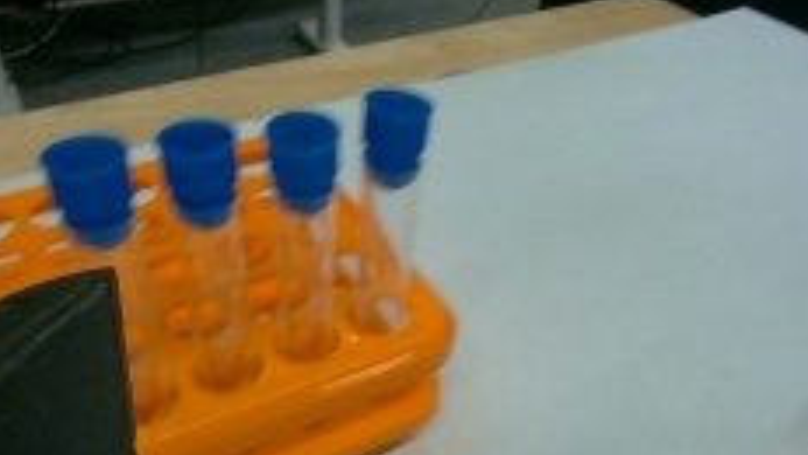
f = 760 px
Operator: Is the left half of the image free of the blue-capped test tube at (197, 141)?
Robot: no
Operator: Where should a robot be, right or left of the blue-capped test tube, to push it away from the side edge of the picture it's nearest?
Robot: left
